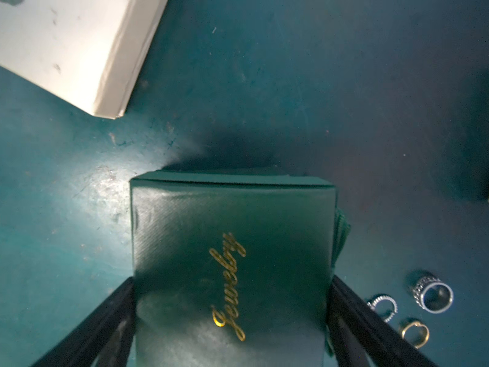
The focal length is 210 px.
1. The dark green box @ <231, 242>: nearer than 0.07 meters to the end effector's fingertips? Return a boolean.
True
